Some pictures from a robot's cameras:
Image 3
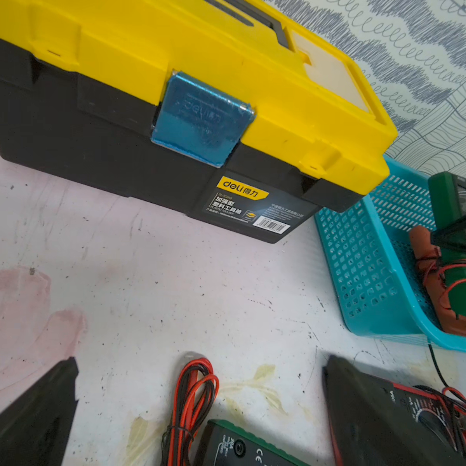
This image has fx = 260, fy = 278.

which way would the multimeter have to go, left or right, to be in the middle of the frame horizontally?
Left
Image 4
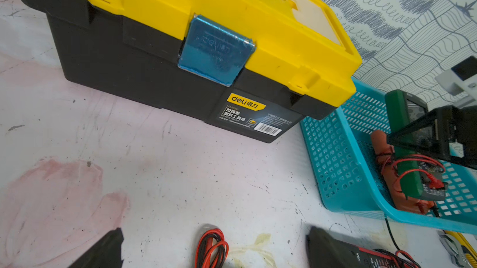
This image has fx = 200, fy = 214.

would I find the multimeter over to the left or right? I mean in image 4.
Right
